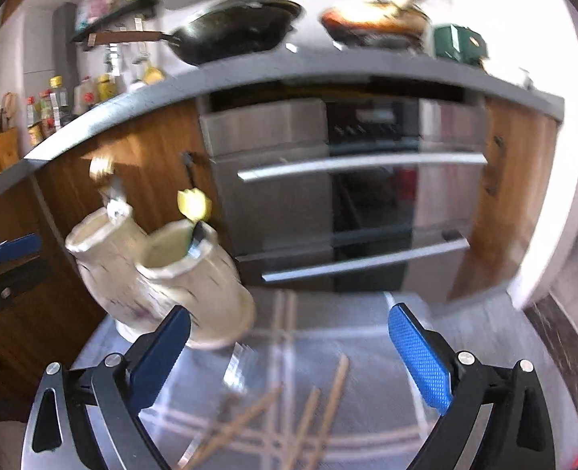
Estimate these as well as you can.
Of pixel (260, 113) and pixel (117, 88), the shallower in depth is pixel (260, 113).
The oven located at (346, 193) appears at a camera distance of 457 millimetres.
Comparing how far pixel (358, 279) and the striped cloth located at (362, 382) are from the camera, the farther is pixel (358, 279).
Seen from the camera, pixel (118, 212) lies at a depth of 218 millimetres.
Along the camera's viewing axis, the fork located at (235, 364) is 226 millimetres out.
